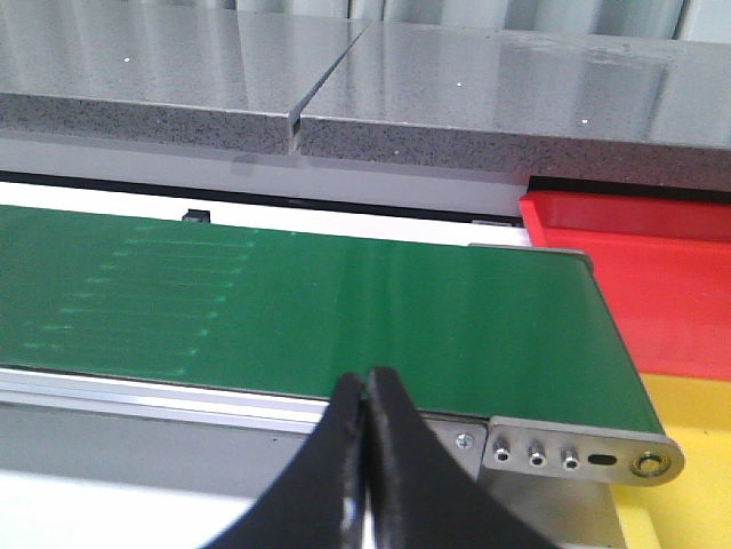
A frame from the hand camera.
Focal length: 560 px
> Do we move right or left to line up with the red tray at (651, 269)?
Confirmed: right.
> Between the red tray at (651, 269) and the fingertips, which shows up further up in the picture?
The red tray at (651, 269) is further up in the picture.
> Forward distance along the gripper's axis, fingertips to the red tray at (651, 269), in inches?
Estimated 14.0in.
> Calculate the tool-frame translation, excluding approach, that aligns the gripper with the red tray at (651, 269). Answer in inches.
It's 9.5in to the right and 4.2in down in the gripper's frame.
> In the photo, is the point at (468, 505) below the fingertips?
Yes.
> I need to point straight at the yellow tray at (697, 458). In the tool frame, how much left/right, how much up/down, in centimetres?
Shift 18.1cm to the right and 14.0cm down.
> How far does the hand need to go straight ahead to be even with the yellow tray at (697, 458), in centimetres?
That'd be 15.8cm.
